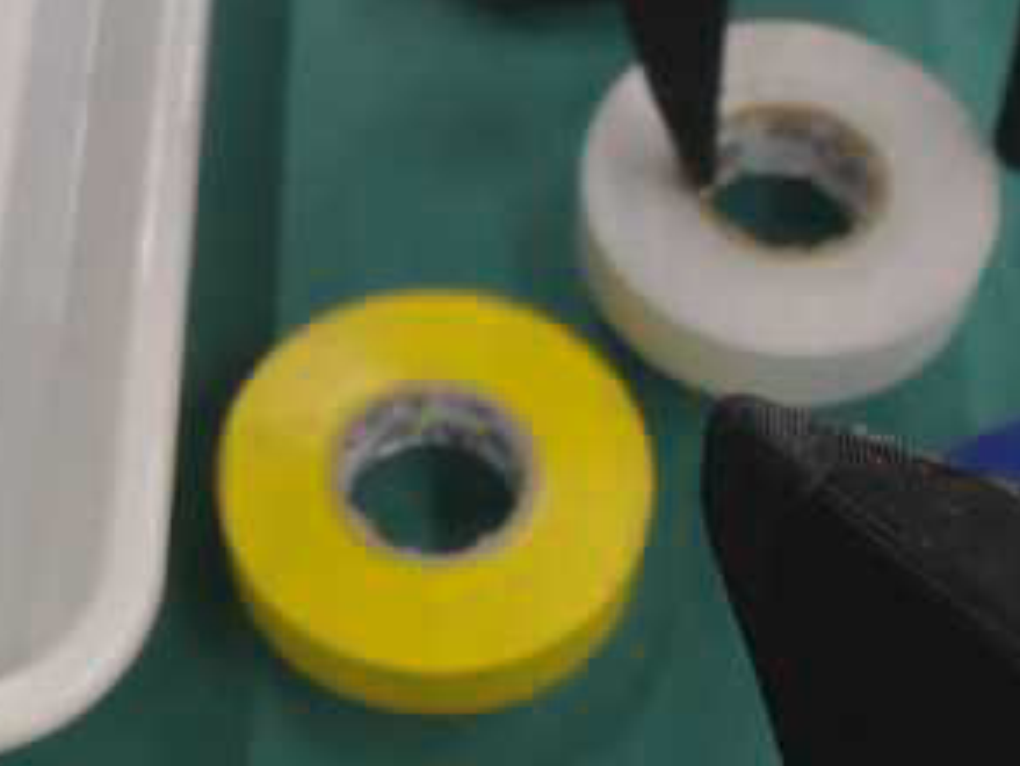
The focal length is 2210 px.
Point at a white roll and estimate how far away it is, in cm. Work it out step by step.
Pixel: (791, 325)
Endpoints: (584, 203), (998, 224)
Size in pixels = √((998 - 584)² + (224 - 203)²) = 415 px
True size ≈ 7.5 cm
Depth = focal length × true size / size in pixels = 2210 × 7.5 / 415 = 39.9 cm
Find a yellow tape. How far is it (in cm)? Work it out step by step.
Pixel: (391, 624)
Endpoints: (221, 503), (649, 503)
Size in pixels = 649 - 221 = 428 px
True size ≈ 7.3 cm
Depth = focal length × true size / size in pixels = 2210 × 7.3 / 428 = 37.7 cm
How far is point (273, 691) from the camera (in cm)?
38.1
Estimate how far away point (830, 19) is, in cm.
45.6
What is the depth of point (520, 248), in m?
0.428
